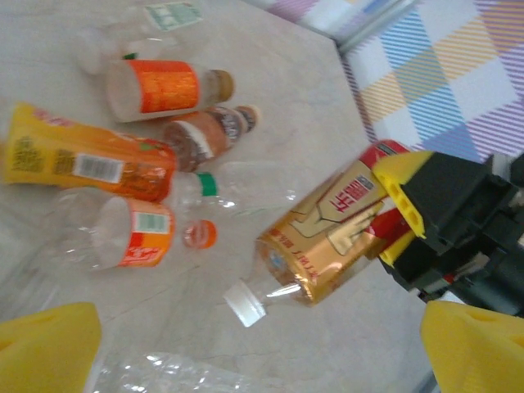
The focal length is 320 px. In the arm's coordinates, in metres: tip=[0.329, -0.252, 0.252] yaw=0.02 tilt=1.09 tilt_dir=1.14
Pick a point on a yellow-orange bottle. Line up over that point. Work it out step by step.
Yellow-orange bottle: at (74, 160)
Going straight down, the gripper lands at: (72, 344)
Offset right in the image ≈ -0.040 m
Offset up in the image ≈ 0.125 m
Image right, in the arm's axes = (cos(yaw), sin(yaw)) = (cos(0.02), sin(0.02)) = (1.000, 0.020)
Image up, in the arm's axes = (-sin(yaw), cos(yaw)) = (-0.020, 1.000)
Move = offset right × image right + offset up × image up = -0.040 × (1.000, 0.020) + 0.125 × (-0.020, 1.000) = (-0.043, 0.124) m
Target = tip + move = (0.329, -0.252) + (-0.043, 0.124) = (0.286, -0.128) m
Distance to move = √((-0.043)² + 0.124²) = 0.131 m
Lined up before the move (within 0.02 m)? 0.131 ≥ 0.02, so no
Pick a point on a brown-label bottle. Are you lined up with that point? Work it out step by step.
Brown-label bottle: at (209, 135)
Going straight down, the gripper lands at: (72, 344)
Offset right in the image ≈ 0.069 m
Offset up in the image ≈ 0.194 m
Image right, in the arm's axes = (cos(yaw), sin(yaw)) = (cos(0.02), sin(0.02)) = (1.000, 0.020)
Image up, in the arm's axes = (-sin(yaw), cos(yaw)) = (-0.020, 1.000)
Move = offset right × image right + offset up × image up = 0.069 × (1.000, 0.020) + 0.194 × (-0.020, 1.000) = (0.065, 0.195) m
Target = tip + move = (0.329, -0.252) + (0.065, 0.195) = (0.394, -0.057) m
Distance to move = √(0.065² + 0.195²) = 0.206 m
Lined up (within 0.02 m)? 0.206 ≥ 0.02, so no
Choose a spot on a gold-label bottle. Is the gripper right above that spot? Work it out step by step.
Gold-label bottle: at (319, 239)
Going straight down, the gripper lands at: (72, 344)
Offset right in the image ≈ 0.104 m
Offset up in the image ≈ 0.063 m
Image right, in the arm's axes = (cos(yaw), sin(yaw)) = (cos(0.02), sin(0.02)) = (1.000, 0.020)
Image up, in the arm's axes = (-sin(yaw), cos(yaw)) = (-0.020, 1.000)
Move = offset right × image right + offset up × image up = 0.104 × (1.000, 0.020) + 0.063 × (-0.020, 1.000) = (0.103, 0.065) m
Target = tip + move = (0.329, -0.252) + (0.103, 0.065) = (0.432, -0.187) m
Distance to move = √(0.103² + 0.065²) = 0.122 m
Lined up (within 0.02 m)? 0.122 ≥ 0.02, so no
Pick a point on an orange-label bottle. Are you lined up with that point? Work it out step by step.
Orange-label bottle: at (155, 88)
Going straight down, the gripper lands at: (72, 344)
Offset right in the image ≈ 0.008 m
Offset up in the image ≈ 0.221 m
Image right, in the arm's axes = (cos(yaw), sin(yaw)) = (cos(0.02), sin(0.02)) = (1.000, 0.020)
Image up, in the arm's axes = (-sin(yaw), cos(yaw)) = (-0.020, 1.000)
Move = offset right × image right + offset up × image up = 0.008 × (1.000, 0.020) + 0.221 × (-0.020, 1.000) = (0.004, 0.221) m
Target = tip + move = (0.329, -0.252) + (0.004, 0.221) = (0.333, -0.031) m
Distance to move = √(0.004² + 0.221²) = 0.221 m
Lined up (within 0.02 m)? 0.221 ≥ 0.02, so no
